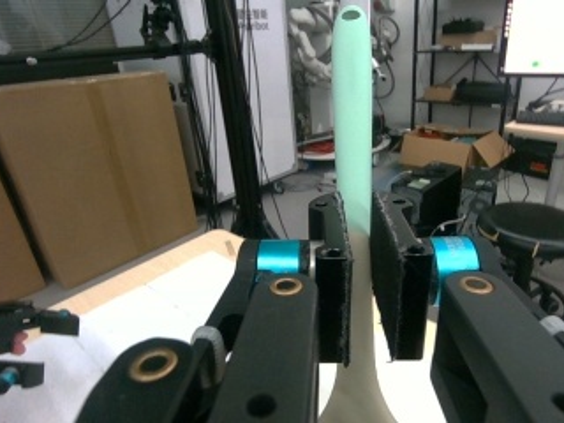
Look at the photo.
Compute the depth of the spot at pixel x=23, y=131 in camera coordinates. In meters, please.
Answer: 1.64
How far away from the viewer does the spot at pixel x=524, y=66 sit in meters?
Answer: 1.41
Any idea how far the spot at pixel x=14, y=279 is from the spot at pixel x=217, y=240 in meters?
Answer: 1.48
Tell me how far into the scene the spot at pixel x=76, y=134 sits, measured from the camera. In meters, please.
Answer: 1.77
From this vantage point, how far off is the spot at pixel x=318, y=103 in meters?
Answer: 3.11
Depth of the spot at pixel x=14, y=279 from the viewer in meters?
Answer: 1.83
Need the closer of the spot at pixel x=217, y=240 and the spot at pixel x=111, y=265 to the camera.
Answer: spot at pixel x=217, y=240
